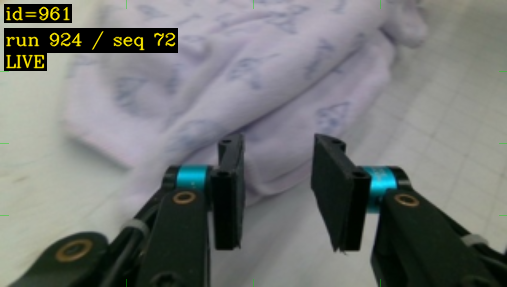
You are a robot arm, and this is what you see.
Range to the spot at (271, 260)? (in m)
0.144 m

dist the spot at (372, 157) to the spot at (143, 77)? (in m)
0.176 m

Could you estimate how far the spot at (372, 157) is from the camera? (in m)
0.179 m

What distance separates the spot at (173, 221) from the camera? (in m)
0.063 m

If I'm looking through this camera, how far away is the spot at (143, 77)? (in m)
0.195 m

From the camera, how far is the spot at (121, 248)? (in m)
0.060 m

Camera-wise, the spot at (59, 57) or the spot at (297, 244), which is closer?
the spot at (297, 244)

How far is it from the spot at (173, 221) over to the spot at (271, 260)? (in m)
0.097 m

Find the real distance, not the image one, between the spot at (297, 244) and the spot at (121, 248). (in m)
0.109 m

